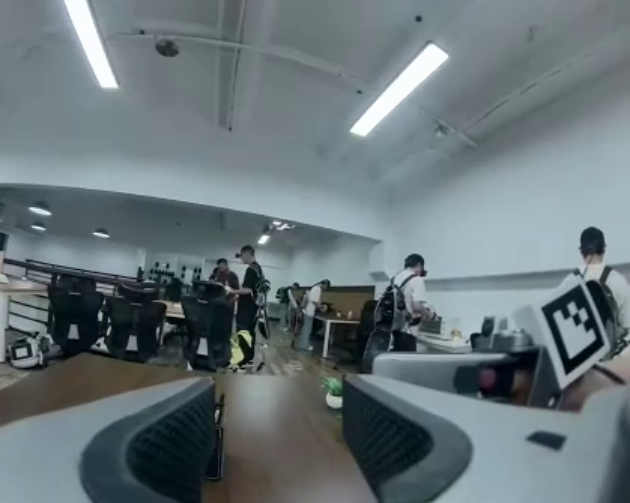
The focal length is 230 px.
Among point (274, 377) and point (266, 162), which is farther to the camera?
point (266, 162)

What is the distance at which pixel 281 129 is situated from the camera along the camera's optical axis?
10.296 ft

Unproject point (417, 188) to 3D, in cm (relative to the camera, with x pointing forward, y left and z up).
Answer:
(332.9, -155.7, 95.4)

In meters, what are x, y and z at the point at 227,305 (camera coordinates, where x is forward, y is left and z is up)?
(1.800, 0.736, -0.464)

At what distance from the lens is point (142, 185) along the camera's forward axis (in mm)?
2455

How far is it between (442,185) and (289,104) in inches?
89.72

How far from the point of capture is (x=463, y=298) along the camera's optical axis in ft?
8.289

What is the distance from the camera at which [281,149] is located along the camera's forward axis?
129.21 inches

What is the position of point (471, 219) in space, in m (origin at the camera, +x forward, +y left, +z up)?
(2.510, -1.873, 0.385)

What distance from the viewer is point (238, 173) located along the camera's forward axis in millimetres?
2979

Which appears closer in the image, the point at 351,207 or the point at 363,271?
the point at 351,207

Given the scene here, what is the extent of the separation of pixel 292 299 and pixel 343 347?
1400 millimetres

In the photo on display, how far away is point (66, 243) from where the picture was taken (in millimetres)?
3120

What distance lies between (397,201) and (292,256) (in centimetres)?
250.9

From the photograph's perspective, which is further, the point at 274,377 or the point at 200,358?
the point at 200,358

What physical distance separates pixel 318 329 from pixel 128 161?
498.9 cm

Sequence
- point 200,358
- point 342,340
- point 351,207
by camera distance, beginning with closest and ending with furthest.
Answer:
point 200,358 < point 351,207 < point 342,340

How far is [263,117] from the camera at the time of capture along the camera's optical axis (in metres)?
2.892

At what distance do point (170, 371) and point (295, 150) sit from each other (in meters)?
3.367

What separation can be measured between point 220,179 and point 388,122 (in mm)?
2370

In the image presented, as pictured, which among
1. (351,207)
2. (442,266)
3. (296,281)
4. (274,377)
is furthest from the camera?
(296,281)

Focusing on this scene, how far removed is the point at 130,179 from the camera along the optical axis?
239.9 cm

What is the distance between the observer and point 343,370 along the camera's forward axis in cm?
322.4
